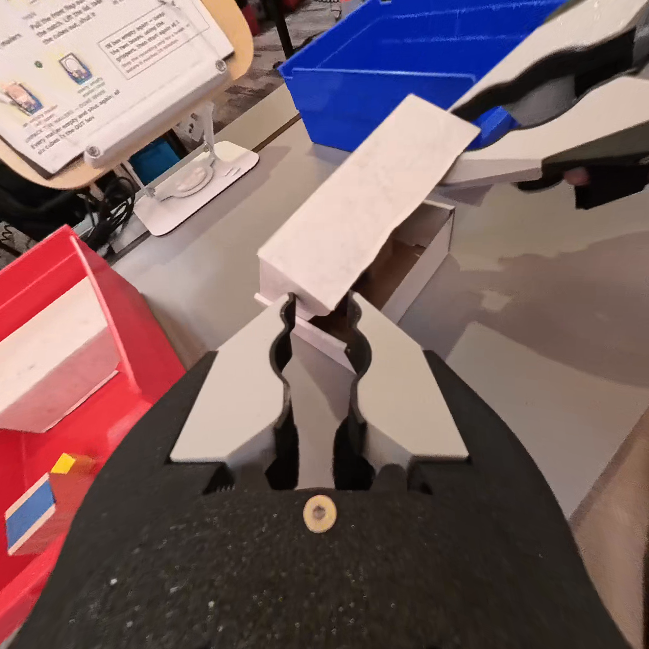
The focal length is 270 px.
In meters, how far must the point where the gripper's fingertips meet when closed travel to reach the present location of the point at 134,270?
0.395

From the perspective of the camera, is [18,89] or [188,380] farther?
[18,89]

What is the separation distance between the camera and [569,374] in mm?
192

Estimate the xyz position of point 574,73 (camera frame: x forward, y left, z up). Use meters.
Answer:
(0.144, -0.133, 0.133)

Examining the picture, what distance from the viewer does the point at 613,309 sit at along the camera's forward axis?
0.670 ft

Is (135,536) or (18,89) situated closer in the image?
(135,536)

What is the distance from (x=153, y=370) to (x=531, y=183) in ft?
0.948

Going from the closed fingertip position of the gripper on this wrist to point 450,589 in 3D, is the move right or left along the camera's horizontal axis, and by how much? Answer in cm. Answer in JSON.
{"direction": "right", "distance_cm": 1.9}

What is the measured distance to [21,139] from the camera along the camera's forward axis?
0.297 m

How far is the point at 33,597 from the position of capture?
175mm

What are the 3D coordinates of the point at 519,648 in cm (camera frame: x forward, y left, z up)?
(3.7, -2.6, -4.4)

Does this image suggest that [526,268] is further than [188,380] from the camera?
Yes

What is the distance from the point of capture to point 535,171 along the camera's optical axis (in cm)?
14.3

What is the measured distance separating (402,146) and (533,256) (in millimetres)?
166

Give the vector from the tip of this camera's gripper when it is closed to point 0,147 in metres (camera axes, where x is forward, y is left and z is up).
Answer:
(0.140, 0.349, 0.176)

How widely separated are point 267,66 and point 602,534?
12.226ft

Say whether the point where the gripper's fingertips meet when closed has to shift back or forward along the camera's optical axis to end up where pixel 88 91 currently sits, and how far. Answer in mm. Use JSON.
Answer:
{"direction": "forward", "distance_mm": 159}

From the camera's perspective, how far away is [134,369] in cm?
17.3

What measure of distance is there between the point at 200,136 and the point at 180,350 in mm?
2275

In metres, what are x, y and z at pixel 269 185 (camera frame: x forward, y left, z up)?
(0.426, 0.086, 0.218)

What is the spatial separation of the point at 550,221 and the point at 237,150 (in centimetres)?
50.2

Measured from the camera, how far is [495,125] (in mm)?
263

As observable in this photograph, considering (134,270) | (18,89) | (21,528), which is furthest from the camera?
(134,270)

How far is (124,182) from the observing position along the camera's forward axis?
0.519m

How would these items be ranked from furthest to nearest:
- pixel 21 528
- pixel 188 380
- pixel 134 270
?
pixel 134 270, pixel 21 528, pixel 188 380

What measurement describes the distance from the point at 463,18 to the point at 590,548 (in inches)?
22.20

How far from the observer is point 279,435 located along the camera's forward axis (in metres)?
0.070
